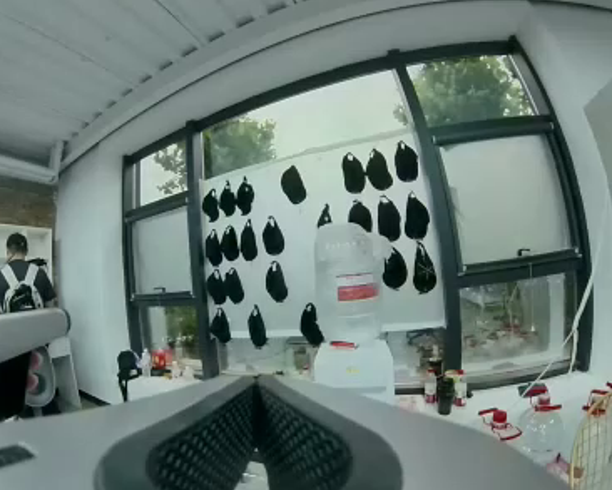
Operator: Looking at this photo, what's the depth of the spot at pixel column 49, row 164 in m? Use a full sentence.
Robot: The camera sees the spot at pixel column 49, row 164 at a depth of 1.94 m.
Operator: What distance is the spot at pixel column 255, row 146 from the camera at in m? Use a full sentence.
Robot: The distance from the camera to the spot at pixel column 255, row 146 comes out to 1.83 m.
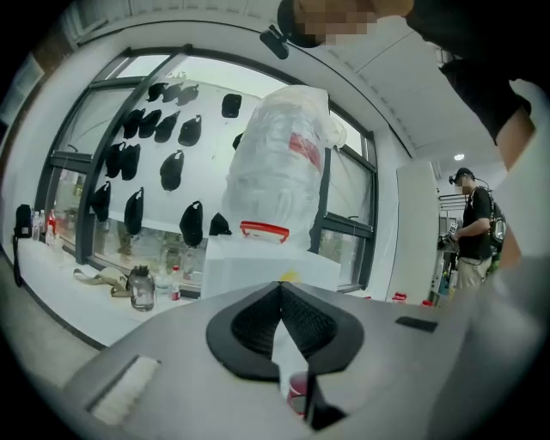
Operator: Looking at this photo, what's the depth of the spot at pixel column 235, row 172 in m? Use a full sentence.
Robot: The camera sees the spot at pixel column 235, row 172 at a depth of 0.27 m.
Operator: What distance is the spot at pixel column 272, row 118 from the camera at in m? Use a full sentence.
Robot: The distance from the camera to the spot at pixel column 272, row 118 comes out to 0.27 m.
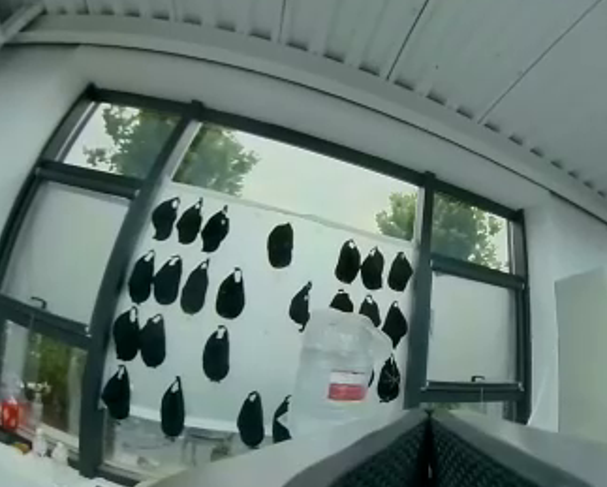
Operator: Looking at this photo, what's the depth of the spot at pixel column 606, row 158 in m? Use a full sentence.
Robot: The camera sees the spot at pixel column 606, row 158 at a depth of 1.35 m.
Operator: What distance is the spot at pixel column 284, row 337 from the camera at in m? Use a full sentence.
Robot: The distance from the camera to the spot at pixel column 284, row 337 comes out to 1.52 m.
